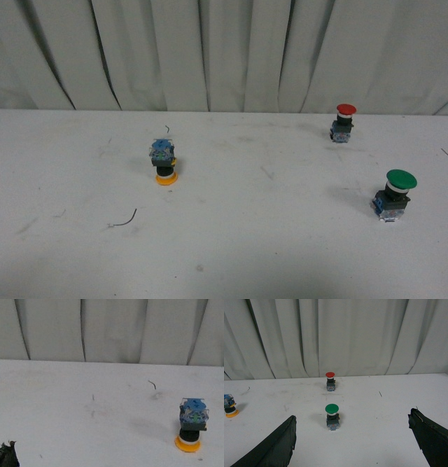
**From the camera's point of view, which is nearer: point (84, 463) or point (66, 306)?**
point (84, 463)

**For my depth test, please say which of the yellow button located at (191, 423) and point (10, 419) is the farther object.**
point (10, 419)

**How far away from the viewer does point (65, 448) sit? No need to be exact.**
approximately 46 cm

